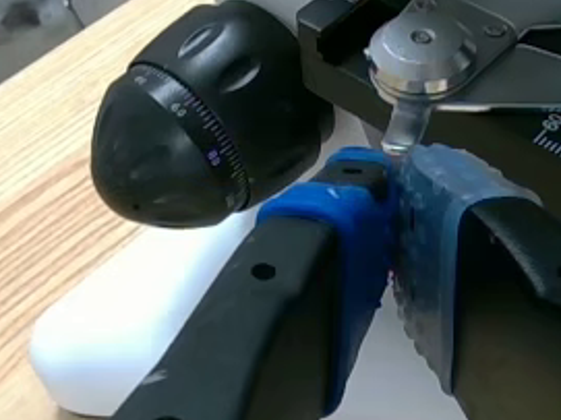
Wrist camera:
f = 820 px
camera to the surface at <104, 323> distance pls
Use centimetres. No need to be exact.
28 centimetres
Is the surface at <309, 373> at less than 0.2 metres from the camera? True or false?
true
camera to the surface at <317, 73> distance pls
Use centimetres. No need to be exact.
16 centimetres
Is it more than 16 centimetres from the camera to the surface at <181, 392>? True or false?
false
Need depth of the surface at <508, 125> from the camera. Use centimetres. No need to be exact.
13 centimetres
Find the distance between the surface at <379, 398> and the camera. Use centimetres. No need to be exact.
25 centimetres
